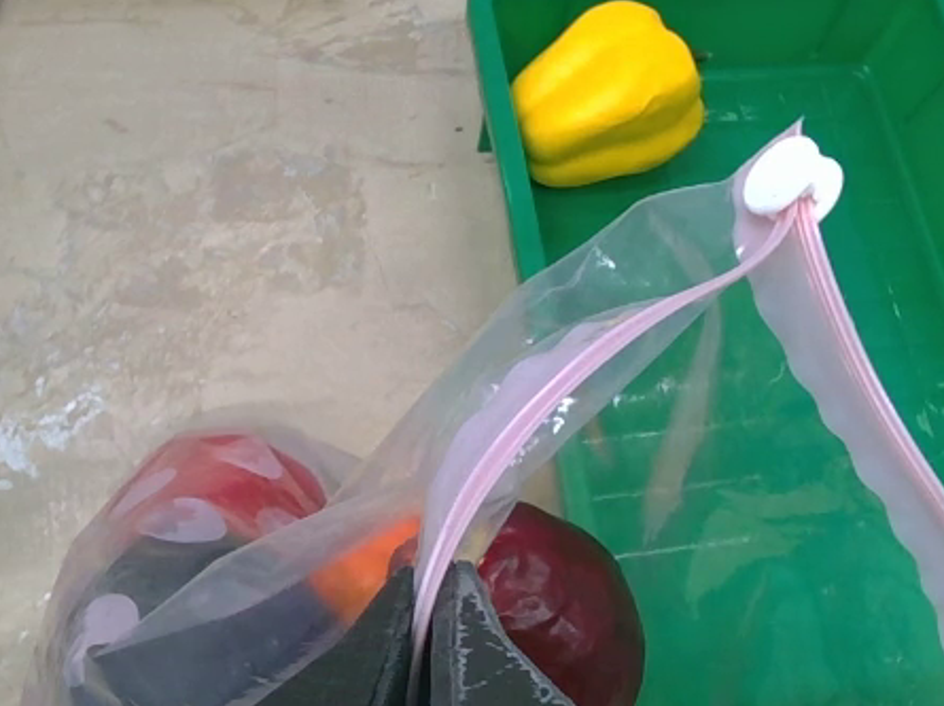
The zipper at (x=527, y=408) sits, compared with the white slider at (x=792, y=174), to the left in the photo.
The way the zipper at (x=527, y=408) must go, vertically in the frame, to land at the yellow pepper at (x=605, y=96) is up.
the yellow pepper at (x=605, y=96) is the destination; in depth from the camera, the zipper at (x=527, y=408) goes farther
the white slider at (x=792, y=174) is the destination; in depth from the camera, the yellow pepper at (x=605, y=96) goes closer
